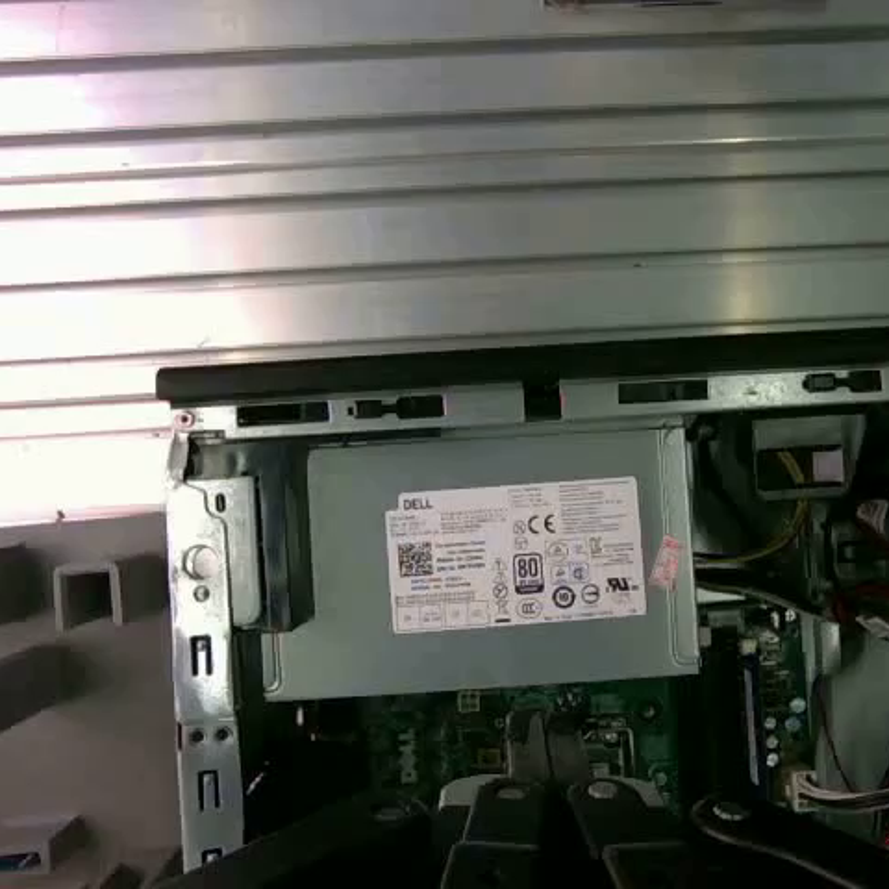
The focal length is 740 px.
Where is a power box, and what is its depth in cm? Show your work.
Pixel: (491, 554)
Edge pixels: (314, 570), (687, 546)
Size in pixels = √((687 − 314)² + (570 − 546)²) = 374 px
Real size ≈ 11.4 cm
Distance from the camera = focal length × real size ÷ size in pixels = 740 × 11.4 ÷ 374 = 22.6 cm
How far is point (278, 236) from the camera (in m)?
0.382
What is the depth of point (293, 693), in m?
0.222
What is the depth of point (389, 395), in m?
0.215
